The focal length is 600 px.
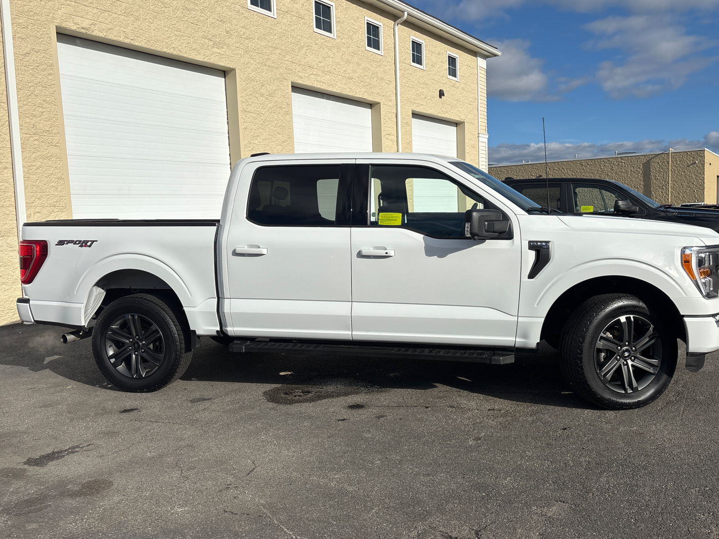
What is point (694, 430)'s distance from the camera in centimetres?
408

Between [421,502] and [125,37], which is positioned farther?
[125,37]

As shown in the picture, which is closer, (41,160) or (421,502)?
(421,502)

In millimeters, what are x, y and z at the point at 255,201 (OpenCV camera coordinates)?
(-888, -588, 5140)

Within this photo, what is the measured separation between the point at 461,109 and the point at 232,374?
14861 millimetres

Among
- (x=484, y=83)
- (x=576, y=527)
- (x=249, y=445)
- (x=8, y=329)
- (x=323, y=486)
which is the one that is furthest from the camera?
(x=484, y=83)

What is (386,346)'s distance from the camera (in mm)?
4856

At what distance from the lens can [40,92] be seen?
8871mm

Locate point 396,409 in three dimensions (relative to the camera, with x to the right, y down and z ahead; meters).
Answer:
(0.29, 1.11, 4.73)

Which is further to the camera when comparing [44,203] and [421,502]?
[44,203]

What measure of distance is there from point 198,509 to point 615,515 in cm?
218

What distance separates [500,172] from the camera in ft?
142

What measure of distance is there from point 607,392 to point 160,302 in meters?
3.77

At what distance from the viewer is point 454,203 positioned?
487 cm

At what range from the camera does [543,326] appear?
477cm

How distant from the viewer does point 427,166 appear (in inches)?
192

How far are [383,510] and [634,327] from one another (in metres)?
2.51

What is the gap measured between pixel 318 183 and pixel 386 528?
293 centimetres

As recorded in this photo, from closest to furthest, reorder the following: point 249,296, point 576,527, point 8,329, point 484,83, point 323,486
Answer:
point 576,527 → point 323,486 → point 249,296 → point 8,329 → point 484,83

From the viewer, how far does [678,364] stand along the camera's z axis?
578cm

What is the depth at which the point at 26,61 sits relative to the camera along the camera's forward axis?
342 inches

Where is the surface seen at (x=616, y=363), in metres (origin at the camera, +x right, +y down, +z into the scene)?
(1.95, 0.71, 4.47)

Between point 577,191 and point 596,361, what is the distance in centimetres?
526
